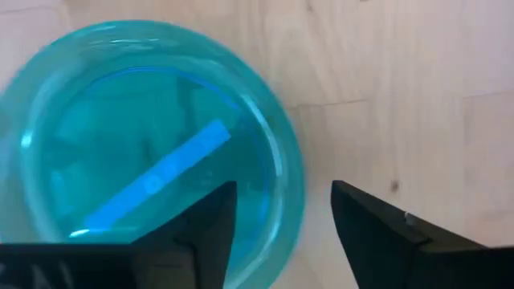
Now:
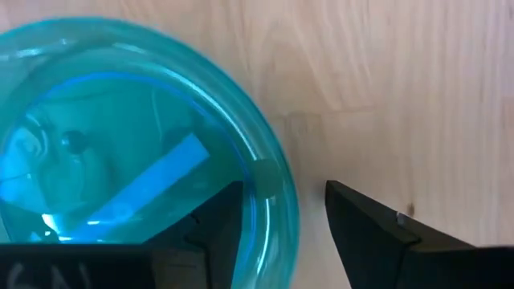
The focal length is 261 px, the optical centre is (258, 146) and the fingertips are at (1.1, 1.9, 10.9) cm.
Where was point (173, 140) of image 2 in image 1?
[200, 125]
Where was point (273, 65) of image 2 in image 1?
[286, 64]
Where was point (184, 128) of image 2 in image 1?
[212, 113]
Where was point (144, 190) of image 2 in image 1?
[166, 172]
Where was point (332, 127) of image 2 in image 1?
[331, 117]
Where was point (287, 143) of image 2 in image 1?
[295, 129]
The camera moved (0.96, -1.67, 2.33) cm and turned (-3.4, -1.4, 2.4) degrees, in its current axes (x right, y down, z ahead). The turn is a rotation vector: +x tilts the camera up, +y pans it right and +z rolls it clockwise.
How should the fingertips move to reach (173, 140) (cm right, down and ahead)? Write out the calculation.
Same point in image 1: (200, 125)
Lens distortion: small
Corrected for the turn = (200, 125) rotated by (3.4, 1.4, -2.4) degrees = (205, 112)
Parallax in x = 205 − 173 = 32 px
Pixels from centre = 205 − 258 = -53 px
Depth = (focal length × move right − pixels from centre × move ahead) ÷ parallax = (261 × 0.96 − (-53) × 2.33) ÷ 32 = (250.56 − (-123.49)) ÷ 32 = 374.05 ÷ 32 = 11.7 cm
Right of the camera = (x − centre x) × depth ÷ focal length = (173 − 258) × 11.7 ÷ 261 = -3.8 cm
Down from the camera = (y − centre y) × depth ÷ focal length = (140 − 146) × 11.7 ÷ 261 = -0.3 cm
From the fingertips = (right, down, depth) − fingertips = (-3.8, -0.3, 11.7) − (1.1, 1.9, 10.9) = (-4.9, -2.2, 0.8) cm
Would closing now pinch that exact spot? maybe
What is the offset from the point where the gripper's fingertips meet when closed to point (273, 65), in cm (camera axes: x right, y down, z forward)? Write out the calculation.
Same point in image 1: (286, 64)
Lens distortion: small
Corrected for the turn = (286, 64) rotated by (3.4, 1.4, -2.4) degrees = (289, 45)
Parallax in y = 45 − 65 = -20 px
Pixels from centre = 45 − 146 = -101 px
Depth = (focal length × move down − pixels from centre × move ahead) ÷ parallax = (261 × (-1.67) − (-101) × 2.33) ÷ (-20) = (-435.87 − (-235.33)) ÷ (-20) = -200.54 ÷ (-20) = 10.0 cm
Right of the camera = (x − centre x) × depth ÷ focal length = (273 − 258) × 10.0 ÷ 261 = 0.6 cm
Down from the camera = (y − centre y) × depth ÷ focal length = (65 − 146) × 10.0 ÷ 261 = -3.1 cm
From the fingertips = (right, down, depth) − fingertips = (0.6, -3.1, 10.0) − (1.1, 1.9, 10.9) = (-0.5, -5.0, -0.9) cm
Would closing now pinch that exact spot? no
